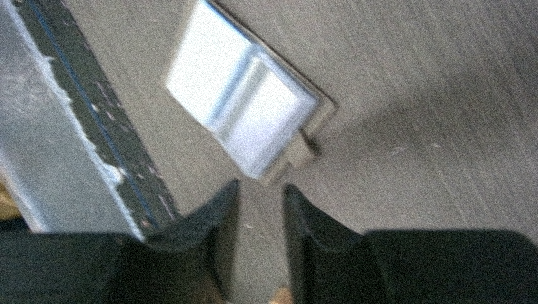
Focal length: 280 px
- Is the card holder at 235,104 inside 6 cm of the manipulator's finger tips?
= no
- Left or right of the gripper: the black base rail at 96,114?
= left
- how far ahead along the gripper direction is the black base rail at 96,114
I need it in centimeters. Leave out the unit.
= 20.3
